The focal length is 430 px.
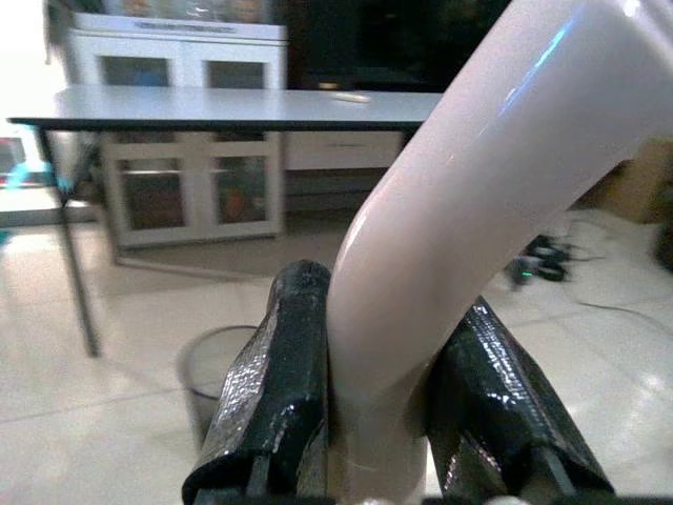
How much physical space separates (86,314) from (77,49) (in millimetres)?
817

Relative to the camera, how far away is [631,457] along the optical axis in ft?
2.986

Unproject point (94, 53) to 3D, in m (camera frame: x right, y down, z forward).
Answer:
(-0.742, -0.598, 1.311)

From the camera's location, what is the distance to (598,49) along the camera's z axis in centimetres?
7.6

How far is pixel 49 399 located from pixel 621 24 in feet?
3.979

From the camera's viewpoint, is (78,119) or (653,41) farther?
(78,119)

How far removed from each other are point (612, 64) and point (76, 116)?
105.4cm

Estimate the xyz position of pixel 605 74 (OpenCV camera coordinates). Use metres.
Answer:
(0.049, -0.032, 0.078)

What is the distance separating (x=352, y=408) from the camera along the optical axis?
6.9 cm

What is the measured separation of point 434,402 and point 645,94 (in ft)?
0.223

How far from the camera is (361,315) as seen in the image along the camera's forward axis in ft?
0.203

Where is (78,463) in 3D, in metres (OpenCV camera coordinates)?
(-0.517, 0.435, 0.858)

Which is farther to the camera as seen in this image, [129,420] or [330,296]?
[129,420]

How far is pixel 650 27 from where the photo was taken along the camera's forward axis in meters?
0.073

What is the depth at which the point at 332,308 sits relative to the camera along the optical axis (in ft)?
0.220

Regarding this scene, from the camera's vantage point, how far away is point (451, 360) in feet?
0.201

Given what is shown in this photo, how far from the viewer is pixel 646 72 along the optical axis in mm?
76

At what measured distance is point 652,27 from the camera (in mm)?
73

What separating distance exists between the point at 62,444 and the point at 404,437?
1.072m
